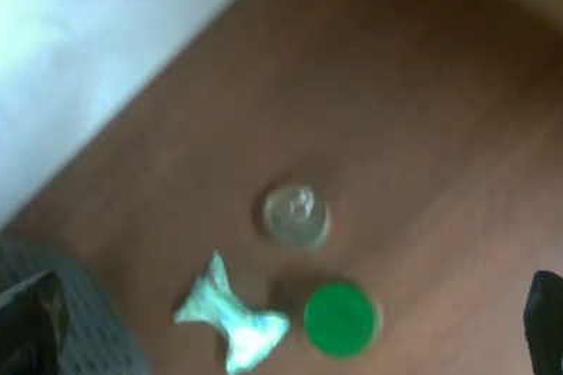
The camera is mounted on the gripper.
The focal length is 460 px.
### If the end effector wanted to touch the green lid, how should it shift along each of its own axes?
Right 1.4 inches / down 10.7 inches / forward 9.9 inches

